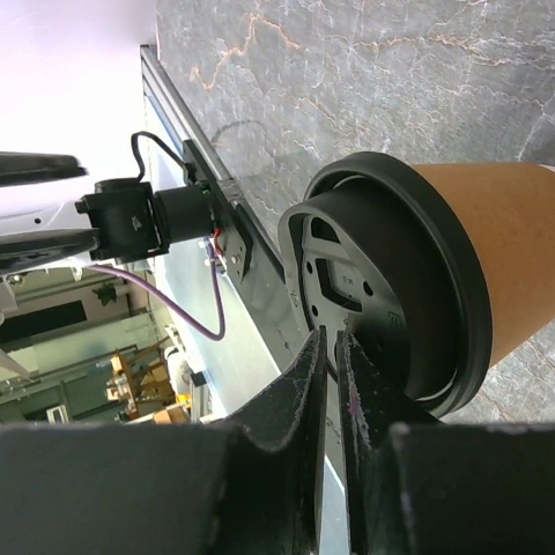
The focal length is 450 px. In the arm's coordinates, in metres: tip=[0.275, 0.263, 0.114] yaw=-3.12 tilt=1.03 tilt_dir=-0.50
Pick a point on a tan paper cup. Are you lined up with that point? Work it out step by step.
Tan paper cup: pixel (530, 219)
Where the gripper would land, going straight down: (341, 338)
Offset right in the picture ≈ 0.029 m
Offset up in the picture ≈ 0.039 m
Picture right, in the arm's axes = (cos(yaw), sin(yaw)) = (cos(-3.12), sin(-3.12)) = (-1.000, -0.022)
Picture up, in the arm's axes = (-sin(yaw), cos(yaw)) = (0.022, -1.000)
Move = offset right · picture right + offset up · picture up = 0.029 · (-1.000, -0.022) + 0.039 · (0.022, -1.000) = (-0.028, -0.040) m
New position = tip + move = (0.275, 0.263) + (-0.028, -0.040) = (0.247, 0.223) m
Length of the move = √((-0.028)² + (-0.040)²) = 0.049 m
Lined up (within 0.02 m)? 0.049 ≥ 0.02, so no
